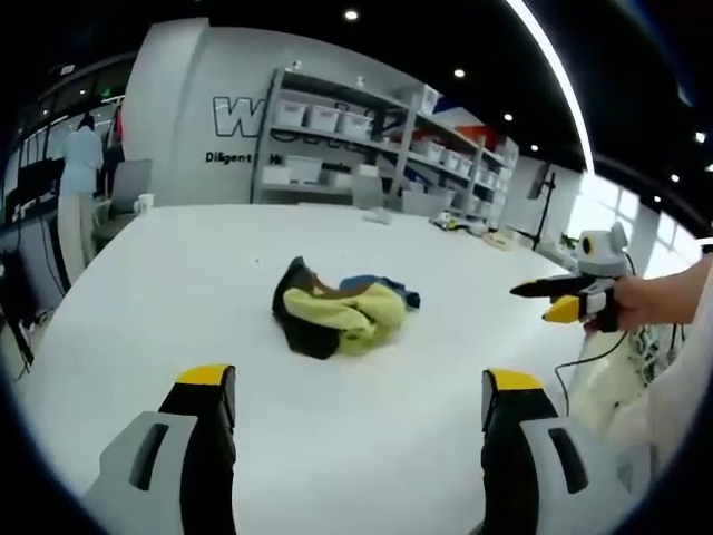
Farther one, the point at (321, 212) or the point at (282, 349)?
The point at (321, 212).
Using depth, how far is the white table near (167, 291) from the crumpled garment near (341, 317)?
0.325m.
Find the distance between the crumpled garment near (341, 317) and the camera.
0.306m.
